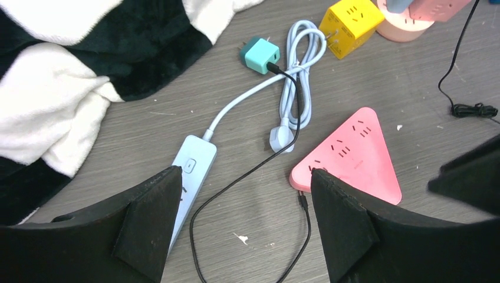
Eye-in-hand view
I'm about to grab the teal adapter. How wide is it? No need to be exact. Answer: It's about 5cm across.
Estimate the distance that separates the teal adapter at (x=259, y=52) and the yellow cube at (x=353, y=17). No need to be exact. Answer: They're about 14cm apart.
